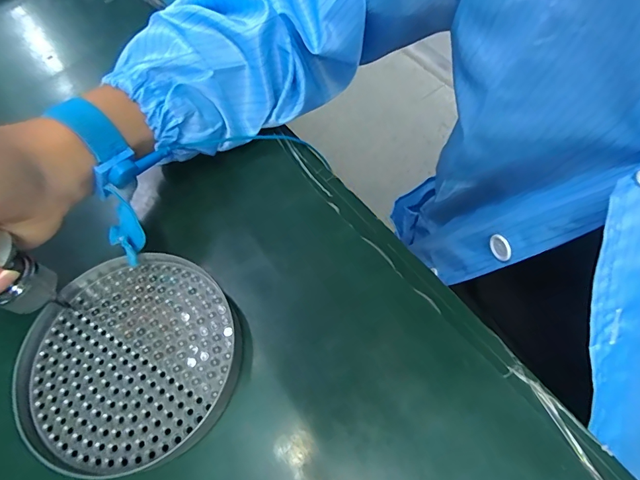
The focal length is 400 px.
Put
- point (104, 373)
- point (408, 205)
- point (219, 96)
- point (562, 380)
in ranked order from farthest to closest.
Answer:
point (408, 205) > point (562, 380) > point (219, 96) > point (104, 373)

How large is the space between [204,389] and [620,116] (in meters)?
0.246

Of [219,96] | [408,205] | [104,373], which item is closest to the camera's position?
[104,373]

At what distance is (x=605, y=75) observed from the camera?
0.596 feet

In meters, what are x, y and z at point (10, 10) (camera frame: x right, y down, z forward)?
(-0.318, -0.235, 0.414)

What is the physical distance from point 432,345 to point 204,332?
129 mm

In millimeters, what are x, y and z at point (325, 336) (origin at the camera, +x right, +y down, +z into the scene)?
(3, 56, 229)

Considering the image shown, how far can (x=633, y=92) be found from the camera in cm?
17.2

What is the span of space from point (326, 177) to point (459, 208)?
0.148 meters

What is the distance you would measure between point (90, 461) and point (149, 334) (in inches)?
2.54

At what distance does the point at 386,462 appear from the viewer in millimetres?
200

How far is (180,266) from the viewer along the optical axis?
0.243 metres

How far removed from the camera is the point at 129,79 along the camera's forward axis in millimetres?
220

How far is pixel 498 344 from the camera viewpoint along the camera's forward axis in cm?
22.3

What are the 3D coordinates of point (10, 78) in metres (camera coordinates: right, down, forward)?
(-0.347, -0.181, 0.452)

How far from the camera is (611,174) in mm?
204

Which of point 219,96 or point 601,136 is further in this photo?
point 219,96

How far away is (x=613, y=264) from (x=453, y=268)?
0.140m

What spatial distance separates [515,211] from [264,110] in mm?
187

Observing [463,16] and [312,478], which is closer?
[312,478]

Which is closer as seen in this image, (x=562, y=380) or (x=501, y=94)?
(x=501, y=94)

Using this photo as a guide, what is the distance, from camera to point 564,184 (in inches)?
9.21

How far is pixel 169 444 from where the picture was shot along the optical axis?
198mm
